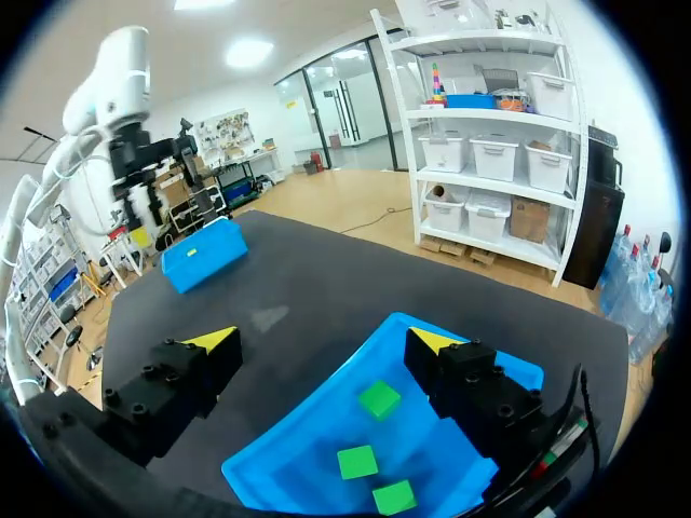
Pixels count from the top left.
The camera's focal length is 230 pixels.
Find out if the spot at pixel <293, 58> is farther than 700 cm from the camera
Nope.

